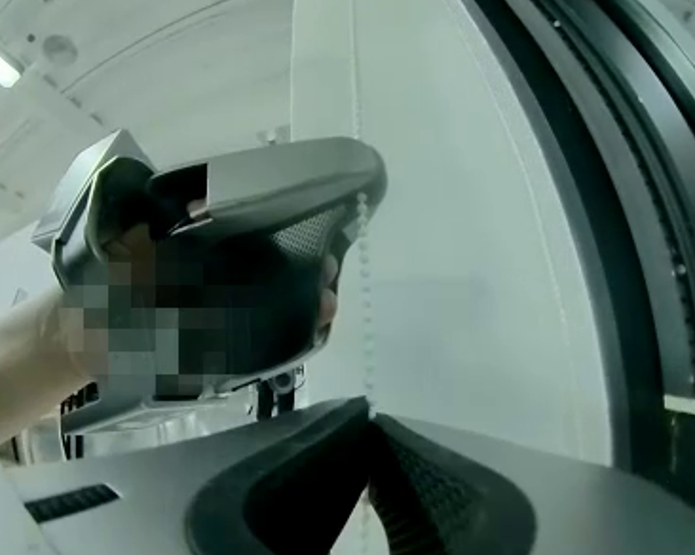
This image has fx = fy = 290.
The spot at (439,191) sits 23.6 cm from the camera.
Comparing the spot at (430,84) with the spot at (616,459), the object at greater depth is the spot at (430,84).
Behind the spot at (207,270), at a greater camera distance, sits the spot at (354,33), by 16.9 cm.
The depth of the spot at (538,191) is 21.4 cm.
